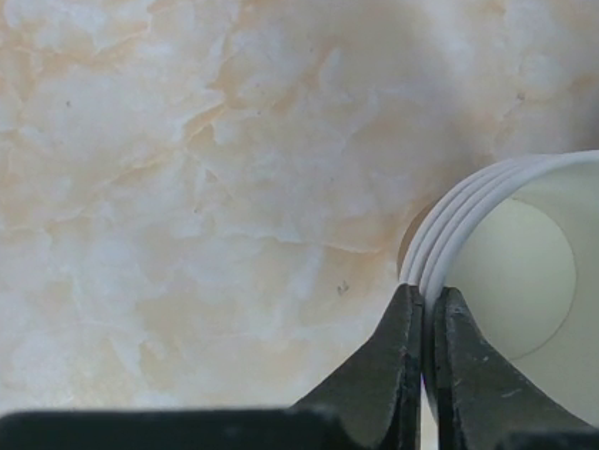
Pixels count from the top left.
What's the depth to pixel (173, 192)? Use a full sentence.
The distance between the camera and pixel (173, 192) comes out to 295 millimeters.
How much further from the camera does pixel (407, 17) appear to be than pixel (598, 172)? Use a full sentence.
The distance from the camera to pixel (407, 17) exceeds that to pixel (598, 172) by 144 millimeters.
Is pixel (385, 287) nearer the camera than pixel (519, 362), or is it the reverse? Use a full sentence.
Comparing pixel (385, 287) with pixel (519, 362), the nearer to the camera is pixel (519, 362).
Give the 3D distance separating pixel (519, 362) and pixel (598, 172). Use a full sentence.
The actual distance between pixel (519, 362) and pixel (598, 172) is close to 87 millimeters.
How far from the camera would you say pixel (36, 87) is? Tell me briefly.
Pixel (36, 87) is at a depth of 300 millimeters.
